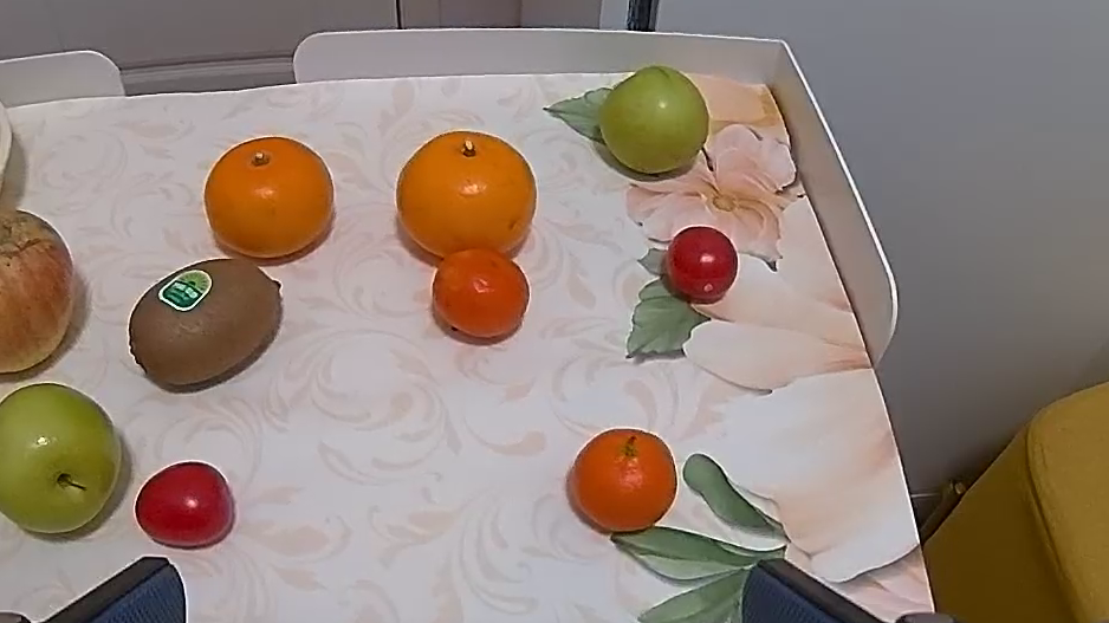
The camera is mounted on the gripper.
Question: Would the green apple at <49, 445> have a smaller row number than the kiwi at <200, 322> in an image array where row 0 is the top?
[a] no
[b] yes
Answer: [a]

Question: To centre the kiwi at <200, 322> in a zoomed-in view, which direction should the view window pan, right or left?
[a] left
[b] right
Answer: [a]

